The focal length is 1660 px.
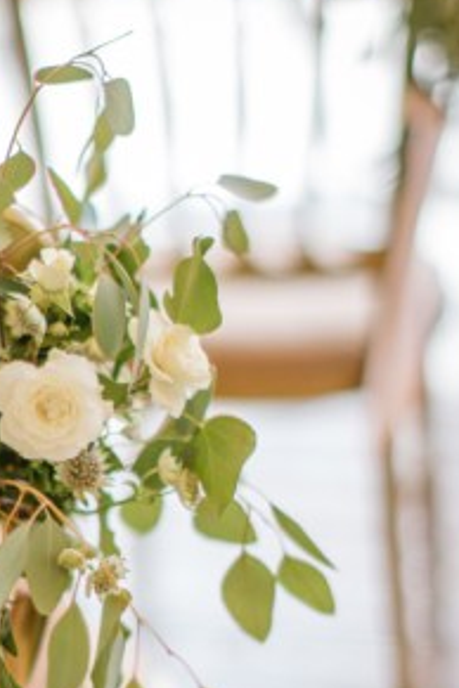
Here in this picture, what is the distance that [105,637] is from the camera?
3.02 ft

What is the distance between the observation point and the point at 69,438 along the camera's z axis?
89 cm

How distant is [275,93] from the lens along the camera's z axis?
624 cm

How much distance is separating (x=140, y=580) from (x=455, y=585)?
1.71 feet

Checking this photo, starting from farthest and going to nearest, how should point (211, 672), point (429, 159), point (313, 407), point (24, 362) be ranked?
point (313, 407) → point (211, 672) → point (429, 159) → point (24, 362)

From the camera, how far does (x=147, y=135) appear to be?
5670 millimetres

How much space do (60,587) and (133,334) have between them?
16cm

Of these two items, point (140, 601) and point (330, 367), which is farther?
point (140, 601)

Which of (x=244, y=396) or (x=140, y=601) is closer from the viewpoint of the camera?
(x=244, y=396)

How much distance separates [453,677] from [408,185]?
31.8 inches

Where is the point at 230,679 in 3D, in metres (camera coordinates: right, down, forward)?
(0.00, 0.48, 2.37)

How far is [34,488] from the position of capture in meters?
0.94

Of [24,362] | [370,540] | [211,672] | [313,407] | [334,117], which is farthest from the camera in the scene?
[334,117]

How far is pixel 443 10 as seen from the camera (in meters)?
1.90

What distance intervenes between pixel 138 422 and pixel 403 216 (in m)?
0.94

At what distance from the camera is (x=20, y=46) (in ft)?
7.22

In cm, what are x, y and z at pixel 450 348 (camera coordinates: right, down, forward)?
(50, 1, 379)

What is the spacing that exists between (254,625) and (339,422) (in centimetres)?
242

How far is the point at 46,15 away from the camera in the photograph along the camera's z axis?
25.5 feet

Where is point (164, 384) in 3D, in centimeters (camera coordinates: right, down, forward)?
(-4, 2, 94)

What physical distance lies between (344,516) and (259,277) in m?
0.81

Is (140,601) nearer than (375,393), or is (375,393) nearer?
(375,393)

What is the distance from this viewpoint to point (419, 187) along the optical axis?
1.89 meters
